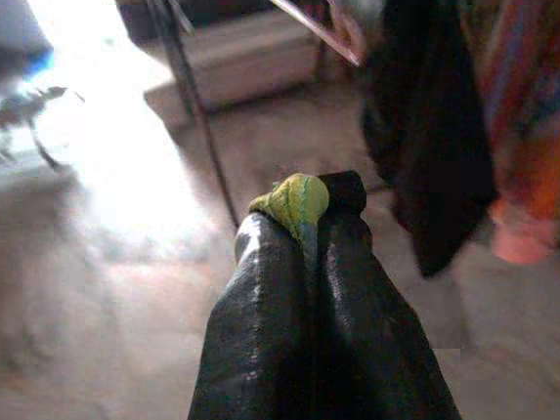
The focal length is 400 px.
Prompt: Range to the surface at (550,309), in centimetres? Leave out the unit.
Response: 82.7

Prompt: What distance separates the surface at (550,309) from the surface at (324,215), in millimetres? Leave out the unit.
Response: 947

